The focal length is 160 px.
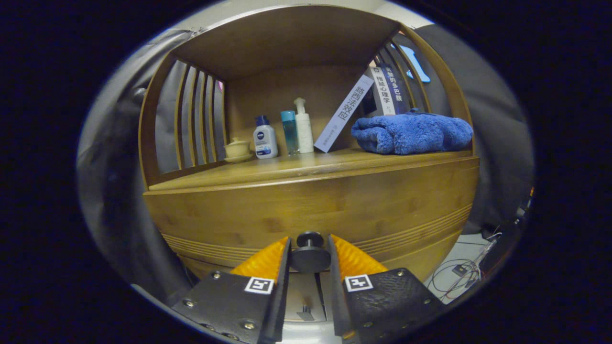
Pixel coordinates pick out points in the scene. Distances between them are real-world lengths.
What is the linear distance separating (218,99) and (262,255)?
0.587 meters

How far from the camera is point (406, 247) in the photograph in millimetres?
153

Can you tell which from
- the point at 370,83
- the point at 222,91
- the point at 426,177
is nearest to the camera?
the point at 426,177

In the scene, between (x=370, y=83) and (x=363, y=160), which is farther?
(x=370, y=83)

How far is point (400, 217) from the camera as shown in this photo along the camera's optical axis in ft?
0.486

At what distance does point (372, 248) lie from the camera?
6.05 inches

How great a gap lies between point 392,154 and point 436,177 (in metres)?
0.067

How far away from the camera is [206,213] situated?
0.495 feet

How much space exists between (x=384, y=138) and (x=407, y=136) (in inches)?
1.14

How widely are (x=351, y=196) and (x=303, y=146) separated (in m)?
0.314

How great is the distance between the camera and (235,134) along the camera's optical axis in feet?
1.579

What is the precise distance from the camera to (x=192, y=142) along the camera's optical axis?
0.944 feet

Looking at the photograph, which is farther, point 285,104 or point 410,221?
point 285,104

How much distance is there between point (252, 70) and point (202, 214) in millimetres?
543

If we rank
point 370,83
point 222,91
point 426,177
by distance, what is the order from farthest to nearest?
point 222,91
point 370,83
point 426,177

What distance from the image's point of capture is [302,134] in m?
0.421

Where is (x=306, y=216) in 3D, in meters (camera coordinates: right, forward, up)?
(-0.003, 0.149, -0.043)

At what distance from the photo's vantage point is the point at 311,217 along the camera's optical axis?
149 mm

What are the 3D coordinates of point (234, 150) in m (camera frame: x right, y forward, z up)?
(-0.206, 0.393, 0.088)

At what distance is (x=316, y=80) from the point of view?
437mm

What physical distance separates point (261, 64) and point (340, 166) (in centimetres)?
50.5

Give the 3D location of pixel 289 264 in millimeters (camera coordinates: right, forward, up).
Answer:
(-16, 102, -75)

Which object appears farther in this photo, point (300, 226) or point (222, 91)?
point (222, 91)
